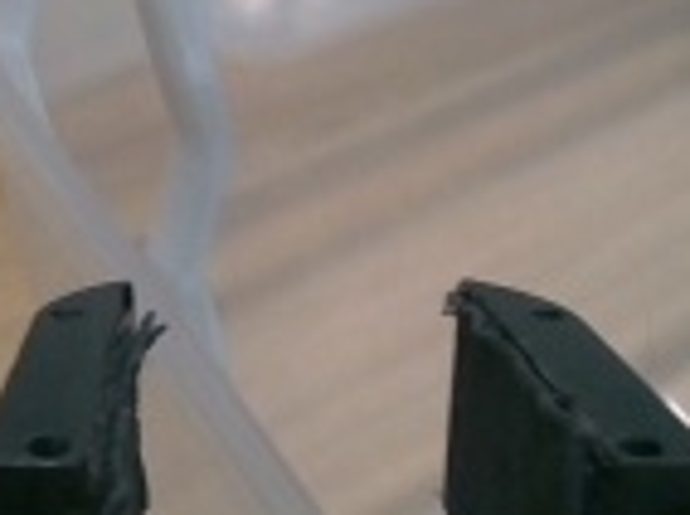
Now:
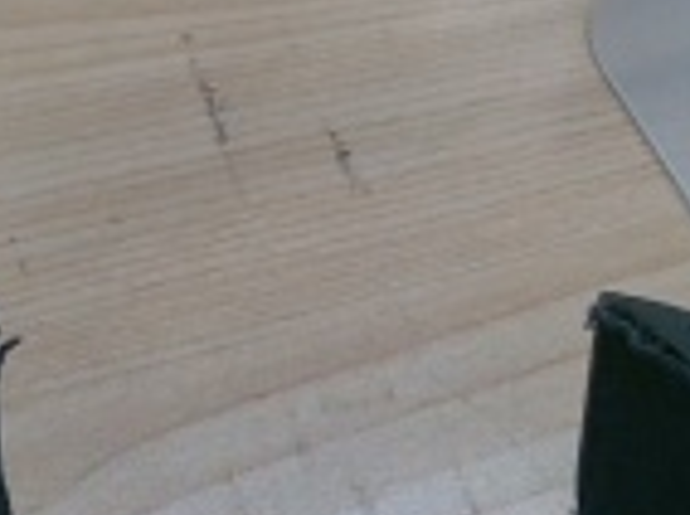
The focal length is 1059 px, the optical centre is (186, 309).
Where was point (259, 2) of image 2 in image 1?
out of view
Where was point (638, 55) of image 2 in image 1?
hidden
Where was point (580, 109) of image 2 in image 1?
hidden
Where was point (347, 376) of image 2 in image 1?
out of view
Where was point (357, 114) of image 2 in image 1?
out of view
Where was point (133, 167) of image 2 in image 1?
out of view
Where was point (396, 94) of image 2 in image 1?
out of view
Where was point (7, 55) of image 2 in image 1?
out of view
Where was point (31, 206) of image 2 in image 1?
out of view
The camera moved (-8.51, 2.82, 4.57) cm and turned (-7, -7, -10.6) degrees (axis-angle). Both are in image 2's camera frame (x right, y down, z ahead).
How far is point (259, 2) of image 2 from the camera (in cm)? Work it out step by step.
Same point in image 1: out of view, so can't triangulate
Depth by eye ≈ 22.3 cm
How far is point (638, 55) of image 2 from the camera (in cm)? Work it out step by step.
Same point in image 1: hidden, so can't triangulate
Depth by eye ≈ 20.1 cm
